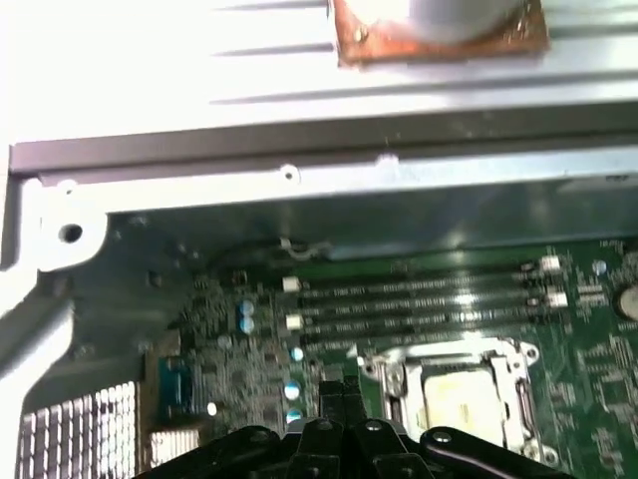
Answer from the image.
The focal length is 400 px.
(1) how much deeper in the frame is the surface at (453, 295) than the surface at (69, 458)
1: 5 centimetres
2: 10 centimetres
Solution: 2: 10 centimetres
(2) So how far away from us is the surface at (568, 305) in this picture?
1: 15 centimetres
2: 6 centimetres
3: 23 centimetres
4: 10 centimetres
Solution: 3: 23 centimetres
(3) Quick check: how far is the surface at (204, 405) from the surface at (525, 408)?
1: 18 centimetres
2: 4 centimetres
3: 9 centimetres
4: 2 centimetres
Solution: 1: 18 centimetres
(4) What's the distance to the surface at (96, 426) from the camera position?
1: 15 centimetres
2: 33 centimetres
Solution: 1: 15 centimetres
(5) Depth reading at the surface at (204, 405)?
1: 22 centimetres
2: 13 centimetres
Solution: 1: 22 centimetres
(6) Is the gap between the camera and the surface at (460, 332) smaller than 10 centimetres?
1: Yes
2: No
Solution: 2: No
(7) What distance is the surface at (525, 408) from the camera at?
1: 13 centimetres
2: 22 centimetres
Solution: 2: 22 centimetres
